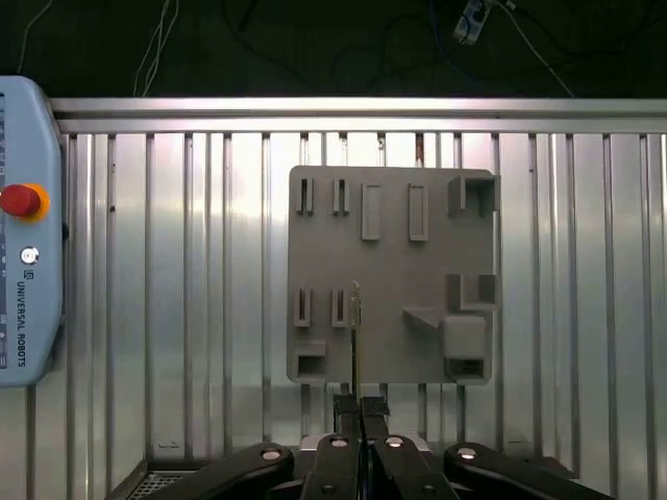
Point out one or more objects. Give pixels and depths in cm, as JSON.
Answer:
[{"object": "teach pendant", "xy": [26, 230], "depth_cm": 38.5}]

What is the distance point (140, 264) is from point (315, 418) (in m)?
0.238

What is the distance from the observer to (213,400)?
1.373 feet

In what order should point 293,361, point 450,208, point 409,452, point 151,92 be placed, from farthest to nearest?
point 151,92 > point 450,208 > point 293,361 > point 409,452

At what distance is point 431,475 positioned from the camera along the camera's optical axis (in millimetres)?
95

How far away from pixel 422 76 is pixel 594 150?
3.089 ft

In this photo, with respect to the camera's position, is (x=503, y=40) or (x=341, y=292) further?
(x=503, y=40)

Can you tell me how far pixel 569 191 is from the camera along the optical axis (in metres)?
0.434

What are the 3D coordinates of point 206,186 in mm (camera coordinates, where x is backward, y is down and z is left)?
(-424, -71, 128)

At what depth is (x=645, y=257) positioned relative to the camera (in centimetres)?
42.9

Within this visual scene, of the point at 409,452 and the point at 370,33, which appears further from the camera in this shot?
the point at 370,33

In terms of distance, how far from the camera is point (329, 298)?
0.414 meters

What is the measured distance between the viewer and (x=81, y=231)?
41.9cm

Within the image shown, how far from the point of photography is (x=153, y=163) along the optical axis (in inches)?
16.77

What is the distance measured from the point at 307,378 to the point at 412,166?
236 mm

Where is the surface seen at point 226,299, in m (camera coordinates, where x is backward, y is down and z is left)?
(-0.421, 0.044, 0.107)

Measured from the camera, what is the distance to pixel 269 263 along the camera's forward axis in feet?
1.386

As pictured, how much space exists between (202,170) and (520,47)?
1.248 meters
